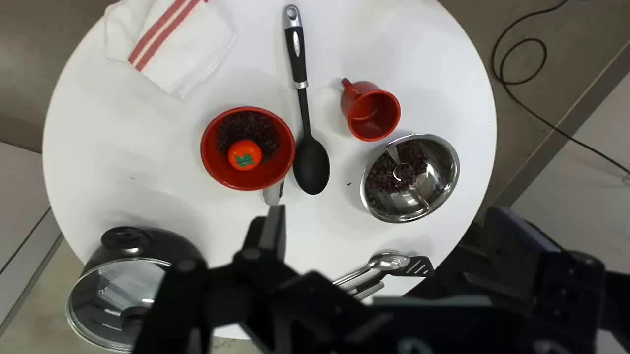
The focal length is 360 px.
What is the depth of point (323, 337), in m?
0.084
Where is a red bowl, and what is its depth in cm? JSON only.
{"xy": [249, 174], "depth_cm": 67.4}
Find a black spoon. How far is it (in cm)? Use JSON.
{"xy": [311, 165], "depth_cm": 69.3}
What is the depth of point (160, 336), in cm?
8.1
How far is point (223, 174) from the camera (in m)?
0.652
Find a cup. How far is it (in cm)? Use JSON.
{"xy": [366, 110], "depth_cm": 65.2}
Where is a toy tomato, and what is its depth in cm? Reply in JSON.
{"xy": [245, 155], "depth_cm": 64.7}
